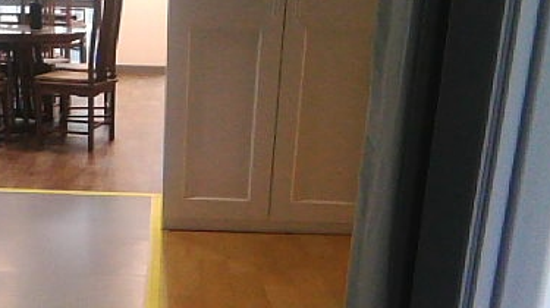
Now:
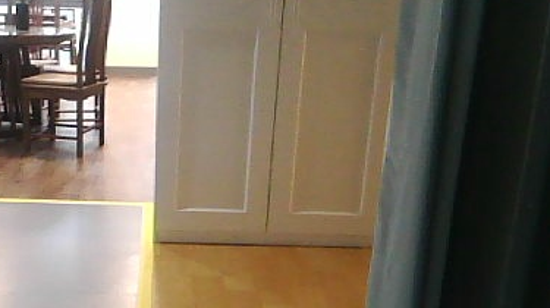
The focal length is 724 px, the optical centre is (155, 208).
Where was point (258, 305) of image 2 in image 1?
[259, 286]
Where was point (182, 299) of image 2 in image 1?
[188, 280]
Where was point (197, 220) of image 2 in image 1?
[202, 209]
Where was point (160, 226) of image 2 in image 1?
[168, 214]
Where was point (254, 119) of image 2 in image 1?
[257, 113]
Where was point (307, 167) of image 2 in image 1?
[307, 159]
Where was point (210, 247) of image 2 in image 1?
[215, 234]
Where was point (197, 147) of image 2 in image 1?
[203, 139]
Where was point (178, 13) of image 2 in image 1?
[185, 13]
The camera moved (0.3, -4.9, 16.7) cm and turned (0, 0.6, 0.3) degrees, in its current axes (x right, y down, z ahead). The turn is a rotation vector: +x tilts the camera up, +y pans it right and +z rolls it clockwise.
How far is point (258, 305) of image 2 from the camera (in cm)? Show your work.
In image 1: (259, 286)
Lens distortion: small
With the camera's turn undone = (259, 286) rotated by (0, -0.6, -0.3) degrees = (252, 285)
Parallax in y = 285 - 305 = -20 px
Pixels from centre = 285 - 208 = 77 px
Depth = (focal length * move down - pixels from centre * move ahead) / parallax = (724 * (-4.9) - 77 * 16.7) / (-20) = (-3547.6 - 1285.9) / (-20) = -4833.5 / (-20) = 241.7 cm
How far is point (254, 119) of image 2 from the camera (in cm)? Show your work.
In image 1: (257, 113)
Lens distortion: small
With the camera's turn undone = (257, 113) rotated by (0, -0.6, -0.3) degrees = (249, 113)
Parallax in y = 113 - 119 = -6 px, too small to triangulate
Depth by eye ~ 281.7 cm
